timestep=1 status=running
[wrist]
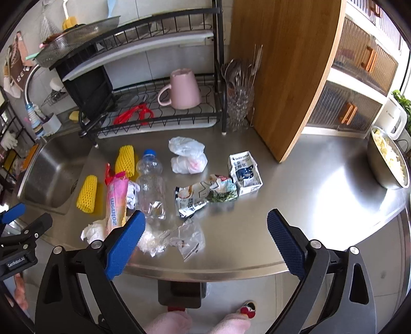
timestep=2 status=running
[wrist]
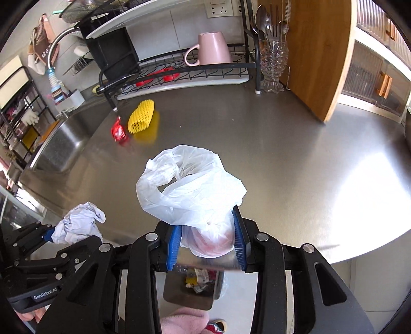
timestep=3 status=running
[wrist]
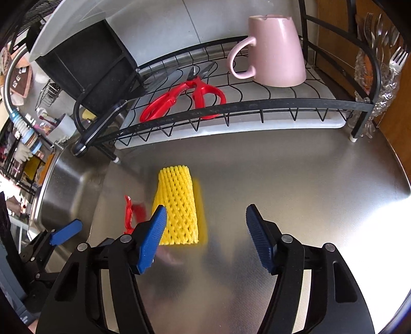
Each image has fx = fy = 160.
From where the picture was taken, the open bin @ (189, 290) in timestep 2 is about 0.574 m away.
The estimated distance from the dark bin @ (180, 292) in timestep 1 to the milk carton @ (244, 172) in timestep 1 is 0.752 m.
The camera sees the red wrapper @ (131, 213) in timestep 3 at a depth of 0.183 m.
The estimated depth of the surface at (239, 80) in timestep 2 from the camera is 0.300 m.
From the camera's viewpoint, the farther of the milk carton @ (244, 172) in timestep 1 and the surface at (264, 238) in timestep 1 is the milk carton @ (244, 172) in timestep 1.
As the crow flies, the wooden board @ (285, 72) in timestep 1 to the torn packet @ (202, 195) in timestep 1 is 0.288 m.
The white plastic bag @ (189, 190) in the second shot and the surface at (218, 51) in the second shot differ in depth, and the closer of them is the white plastic bag @ (189, 190) in the second shot.
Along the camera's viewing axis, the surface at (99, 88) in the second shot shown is 0.287 m out.
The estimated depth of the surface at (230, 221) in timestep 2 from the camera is 0.102 m.
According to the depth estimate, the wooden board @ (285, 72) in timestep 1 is 0.232 m from the camera.
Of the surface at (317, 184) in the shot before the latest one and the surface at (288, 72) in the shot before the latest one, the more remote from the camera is the surface at (288, 72) in the shot before the latest one.
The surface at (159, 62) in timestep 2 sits 0.466 m from the camera.
